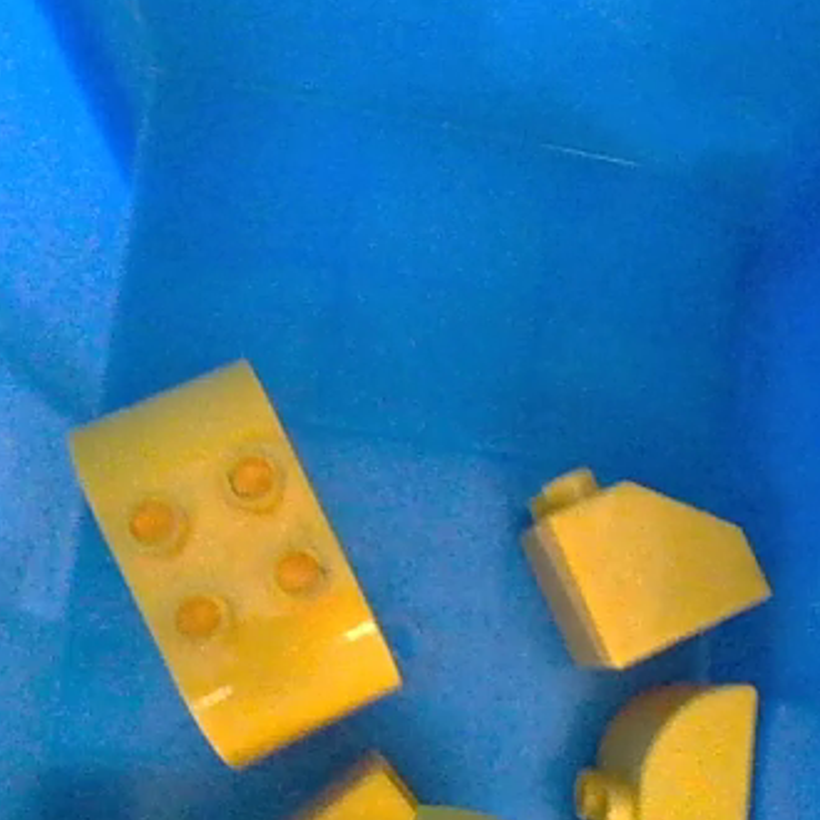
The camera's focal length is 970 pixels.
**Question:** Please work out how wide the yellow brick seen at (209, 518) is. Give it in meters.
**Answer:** 0.031

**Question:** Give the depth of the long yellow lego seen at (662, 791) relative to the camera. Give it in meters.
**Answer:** 0.166

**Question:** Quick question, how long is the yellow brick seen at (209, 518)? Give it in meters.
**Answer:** 0.059

